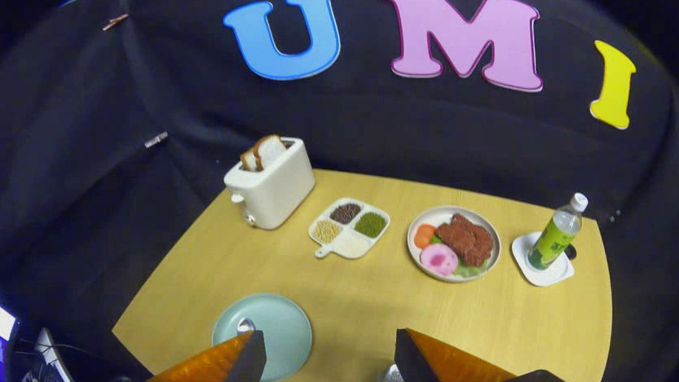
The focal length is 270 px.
Operator: Give the 3D distance separating pixel <356, 294> and pixel <201, 272>. Use m. A rough figure will do. Tell me briefly.
Robot: Looks like 0.39 metres.
Operator: Could you figure out which of pixel <387, 147> and pixel <201, 272> is farther away? Answer in a sentence.
Robot: It would be pixel <387, 147>.
Operator: Range to pixel <294, 169>, in m? A rough figure will do. Tell me briefly.
Robot: Close to 0.68 metres.
